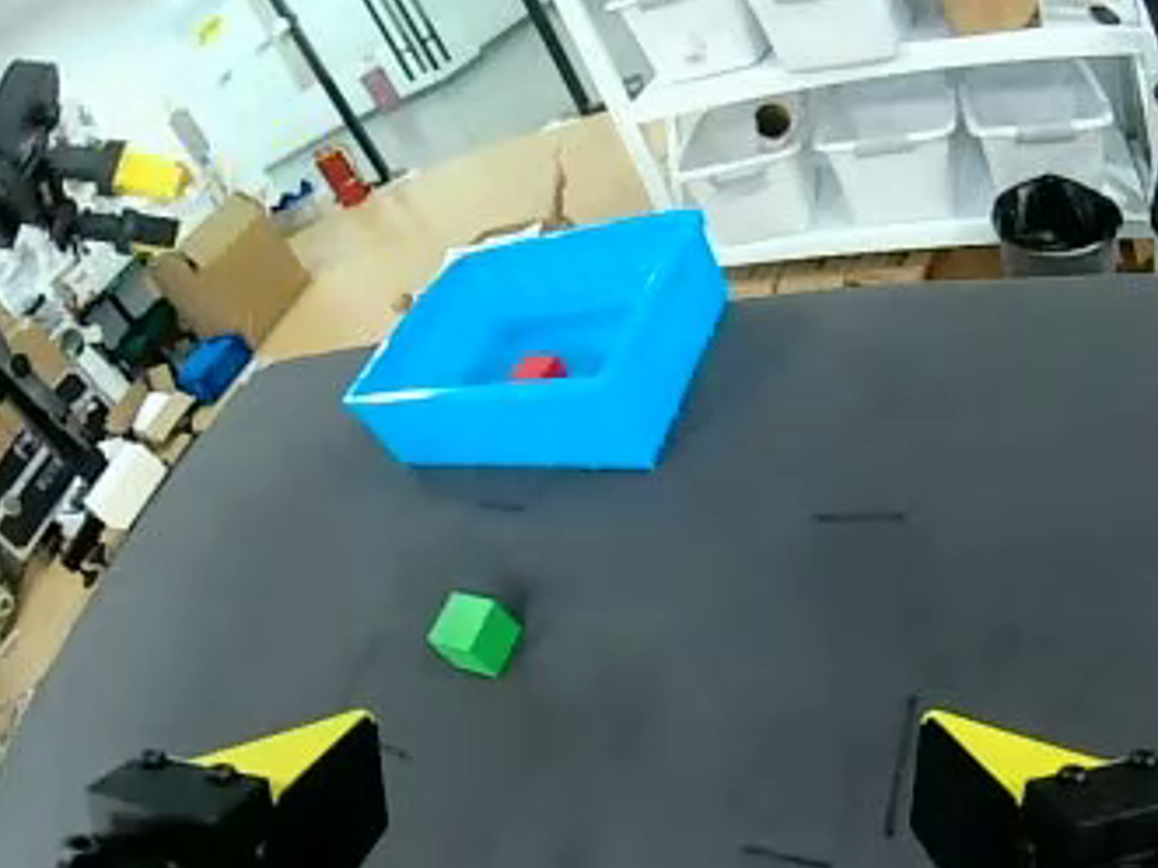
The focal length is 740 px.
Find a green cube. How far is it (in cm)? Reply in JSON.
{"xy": [470, 638], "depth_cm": 34.4}
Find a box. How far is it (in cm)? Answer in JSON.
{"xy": [617, 414], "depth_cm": 38.6}
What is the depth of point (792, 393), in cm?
41.7
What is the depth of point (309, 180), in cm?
381.5
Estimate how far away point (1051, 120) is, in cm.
128.5
